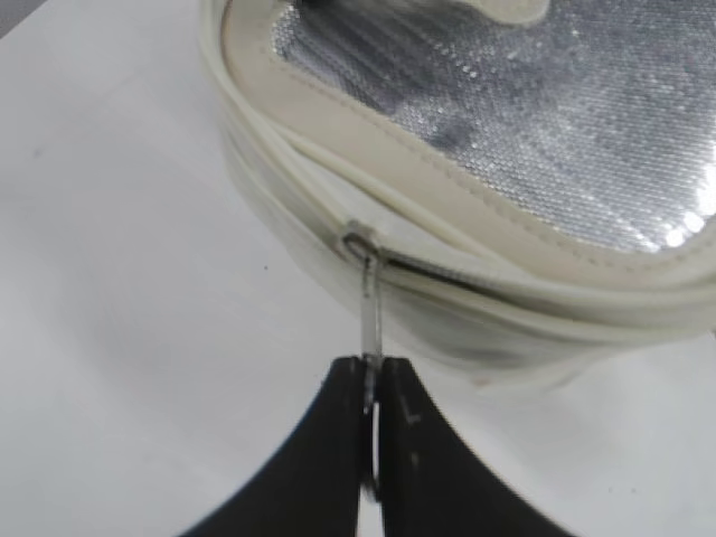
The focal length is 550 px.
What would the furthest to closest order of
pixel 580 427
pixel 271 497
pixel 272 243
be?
pixel 272 243, pixel 580 427, pixel 271 497

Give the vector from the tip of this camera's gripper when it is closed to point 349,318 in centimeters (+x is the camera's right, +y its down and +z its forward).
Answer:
(-0.7, -0.3, 14.0)

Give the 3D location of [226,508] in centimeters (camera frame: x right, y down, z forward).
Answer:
(-1.6, 3.1, 6.8)

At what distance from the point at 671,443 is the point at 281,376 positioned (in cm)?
16.7

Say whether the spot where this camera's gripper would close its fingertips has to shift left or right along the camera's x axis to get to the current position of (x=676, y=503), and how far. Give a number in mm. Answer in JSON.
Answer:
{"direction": "right", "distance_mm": 123}

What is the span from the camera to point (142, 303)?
27.4 cm

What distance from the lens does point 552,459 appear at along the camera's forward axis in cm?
22.9

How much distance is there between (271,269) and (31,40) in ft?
0.74

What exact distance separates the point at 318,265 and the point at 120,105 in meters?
0.16

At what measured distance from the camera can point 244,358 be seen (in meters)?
0.26

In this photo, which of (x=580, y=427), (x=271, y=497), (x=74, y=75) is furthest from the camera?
(x=74, y=75)

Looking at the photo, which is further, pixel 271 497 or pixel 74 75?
pixel 74 75

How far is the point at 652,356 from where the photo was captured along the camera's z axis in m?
0.24

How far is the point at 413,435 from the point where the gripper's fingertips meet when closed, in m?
0.04

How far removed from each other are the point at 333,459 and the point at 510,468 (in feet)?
0.57

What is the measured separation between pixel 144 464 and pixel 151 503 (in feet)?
0.05

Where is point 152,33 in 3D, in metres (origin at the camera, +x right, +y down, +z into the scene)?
(-0.125, -0.133, 0.339)

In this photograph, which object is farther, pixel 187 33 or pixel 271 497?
pixel 187 33

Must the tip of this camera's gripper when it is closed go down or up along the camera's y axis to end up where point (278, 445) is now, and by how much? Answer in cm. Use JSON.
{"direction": "down", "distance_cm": 5.1}

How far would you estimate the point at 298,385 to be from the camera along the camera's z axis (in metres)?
0.25

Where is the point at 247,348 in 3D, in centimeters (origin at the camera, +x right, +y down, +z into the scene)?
(-5.2, 4.6, 26.0)

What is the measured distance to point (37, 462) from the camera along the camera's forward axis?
25.1 centimetres

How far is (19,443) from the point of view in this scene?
255 millimetres

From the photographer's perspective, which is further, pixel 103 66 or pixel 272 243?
pixel 103 66

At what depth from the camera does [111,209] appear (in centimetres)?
29.6

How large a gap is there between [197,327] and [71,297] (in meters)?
0.07

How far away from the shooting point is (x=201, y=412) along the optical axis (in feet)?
0.83
